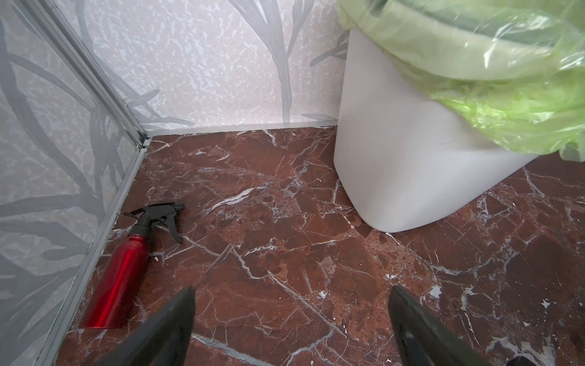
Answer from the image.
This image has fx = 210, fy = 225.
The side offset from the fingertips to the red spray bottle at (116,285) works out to 243 mm to the left.
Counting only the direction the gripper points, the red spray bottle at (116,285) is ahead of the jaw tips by 139 mm.
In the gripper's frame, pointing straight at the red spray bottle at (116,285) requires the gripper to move down.
